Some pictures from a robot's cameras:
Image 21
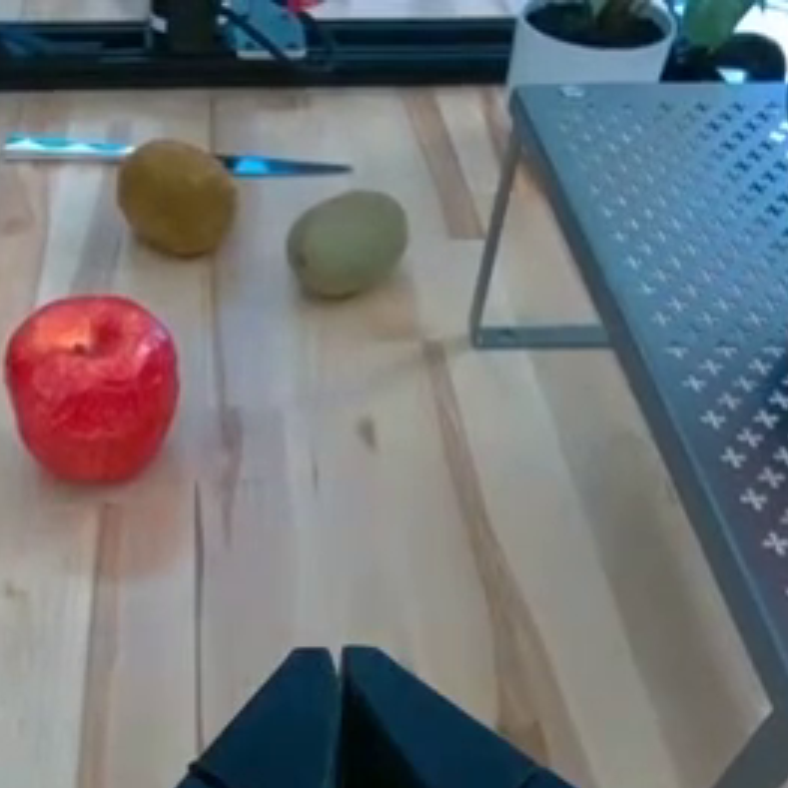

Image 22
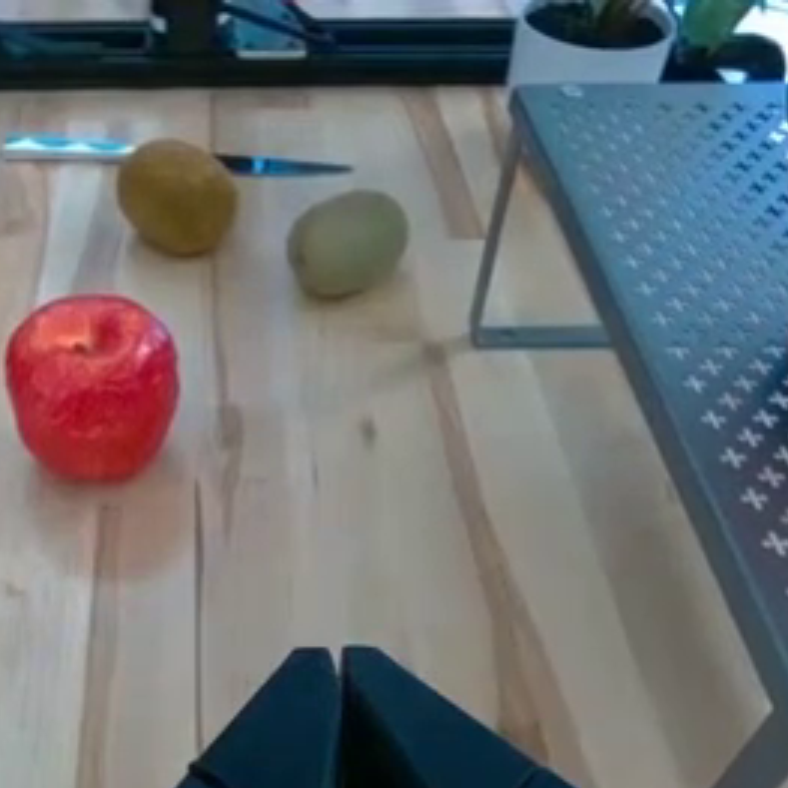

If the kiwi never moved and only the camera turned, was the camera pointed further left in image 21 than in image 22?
no
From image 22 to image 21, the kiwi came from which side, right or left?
right
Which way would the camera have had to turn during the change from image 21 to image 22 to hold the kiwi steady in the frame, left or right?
right
